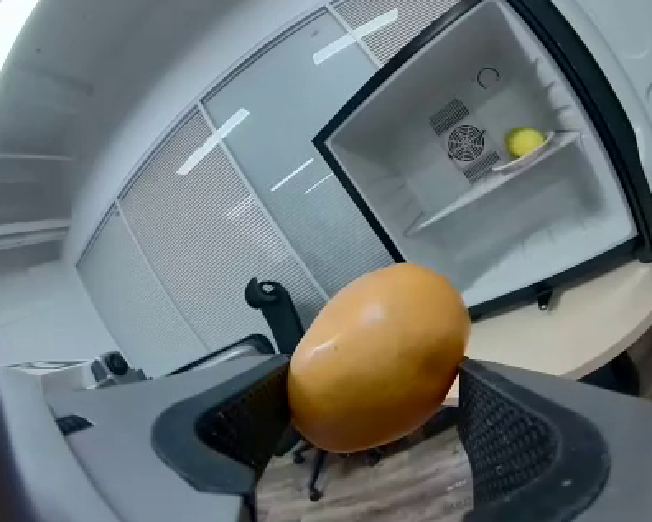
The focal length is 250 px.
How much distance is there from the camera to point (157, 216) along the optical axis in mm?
1785

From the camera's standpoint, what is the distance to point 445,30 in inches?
9.37

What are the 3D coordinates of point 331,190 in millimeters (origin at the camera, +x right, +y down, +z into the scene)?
(27, -415, 1430)

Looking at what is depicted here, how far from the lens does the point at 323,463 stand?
1.31 m

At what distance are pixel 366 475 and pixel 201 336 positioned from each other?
1.50 metres

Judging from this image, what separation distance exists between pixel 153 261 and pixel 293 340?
1373 millimetres

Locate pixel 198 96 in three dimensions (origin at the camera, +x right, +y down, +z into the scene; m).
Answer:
(-0.948, -1.131, 1.507)

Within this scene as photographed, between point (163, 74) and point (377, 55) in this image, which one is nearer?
point (377, 55)

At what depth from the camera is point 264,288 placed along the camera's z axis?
59.38 inches

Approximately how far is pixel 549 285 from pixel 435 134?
39.6 centimetres

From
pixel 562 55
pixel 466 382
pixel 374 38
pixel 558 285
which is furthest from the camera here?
pixel 374 38

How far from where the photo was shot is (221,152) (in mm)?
1557

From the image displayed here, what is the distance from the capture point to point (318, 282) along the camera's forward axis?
156.4 cm

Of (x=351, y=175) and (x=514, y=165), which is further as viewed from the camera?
(x=351, y=175)

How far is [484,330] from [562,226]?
260mm

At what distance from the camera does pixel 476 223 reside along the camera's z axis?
0.51 m

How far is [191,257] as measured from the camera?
1766 millimetres
